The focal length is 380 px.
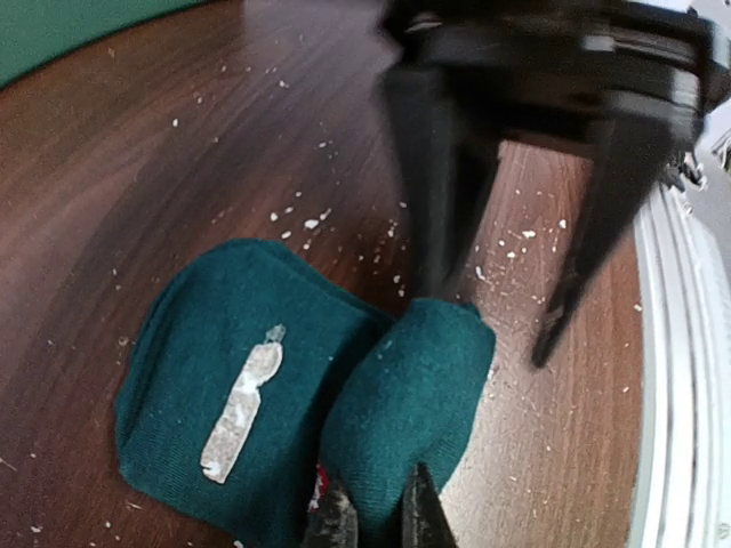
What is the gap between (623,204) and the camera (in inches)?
2.85

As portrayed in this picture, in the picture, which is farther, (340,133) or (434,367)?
(340,133)

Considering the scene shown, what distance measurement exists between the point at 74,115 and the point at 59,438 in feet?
0.521

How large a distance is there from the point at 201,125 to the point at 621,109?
17.3 cm

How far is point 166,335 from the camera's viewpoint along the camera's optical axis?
4.30 inches

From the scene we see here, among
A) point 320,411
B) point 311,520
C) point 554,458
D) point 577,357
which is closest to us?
point 311,520

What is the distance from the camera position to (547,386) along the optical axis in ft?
0.484

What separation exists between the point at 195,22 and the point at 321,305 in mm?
234

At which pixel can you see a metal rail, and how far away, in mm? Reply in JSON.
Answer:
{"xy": [685, 377], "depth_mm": 176}

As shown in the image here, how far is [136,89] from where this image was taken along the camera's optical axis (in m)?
0.163

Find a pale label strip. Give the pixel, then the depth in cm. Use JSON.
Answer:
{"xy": [242, 400], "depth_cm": 10.6}

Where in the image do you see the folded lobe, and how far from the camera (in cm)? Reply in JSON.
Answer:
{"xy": [411, 383], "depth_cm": 8.7}

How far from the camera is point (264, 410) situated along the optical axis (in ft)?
0.349

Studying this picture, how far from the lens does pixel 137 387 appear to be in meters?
0.101

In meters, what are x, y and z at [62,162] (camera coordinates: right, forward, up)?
(-0.145, 0.131, 0.057)

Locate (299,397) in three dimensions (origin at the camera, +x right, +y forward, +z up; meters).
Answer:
(-0.023, 0.111, -0.034)

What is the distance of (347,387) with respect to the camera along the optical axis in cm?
9.2

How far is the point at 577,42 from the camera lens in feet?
0.223

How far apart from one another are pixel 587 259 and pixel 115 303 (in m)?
0.146

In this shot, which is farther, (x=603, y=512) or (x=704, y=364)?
(x=704, y=364)
